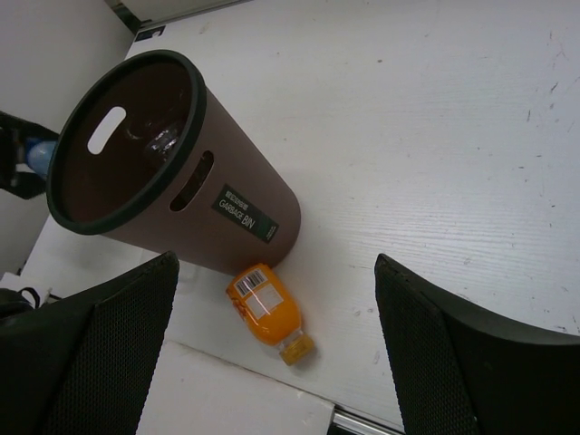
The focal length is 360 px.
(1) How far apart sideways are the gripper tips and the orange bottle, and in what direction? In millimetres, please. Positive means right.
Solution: -29
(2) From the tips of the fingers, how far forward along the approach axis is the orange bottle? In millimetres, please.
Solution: 108
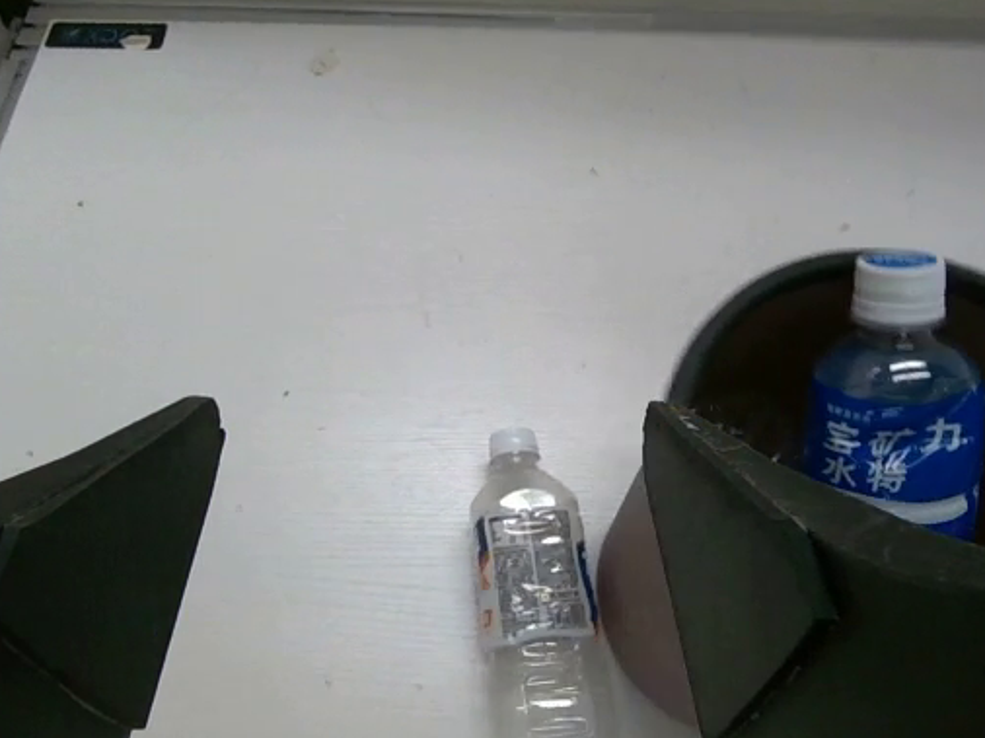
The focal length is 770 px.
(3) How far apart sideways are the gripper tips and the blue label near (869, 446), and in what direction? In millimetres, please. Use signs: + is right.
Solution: 162
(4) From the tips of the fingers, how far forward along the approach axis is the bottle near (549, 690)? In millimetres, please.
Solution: 36
